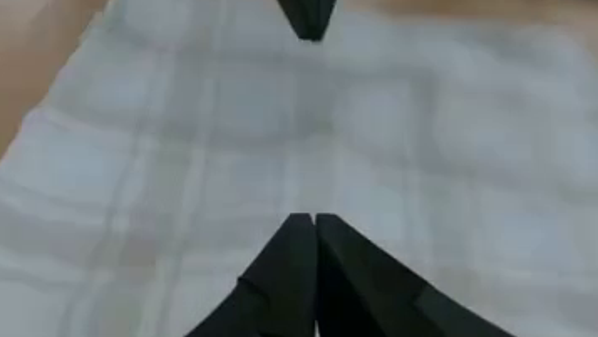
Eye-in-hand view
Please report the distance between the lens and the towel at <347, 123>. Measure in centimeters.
31.4
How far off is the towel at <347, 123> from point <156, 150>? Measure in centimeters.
11.0
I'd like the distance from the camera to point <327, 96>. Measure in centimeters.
33.0
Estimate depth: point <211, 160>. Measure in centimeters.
27.1
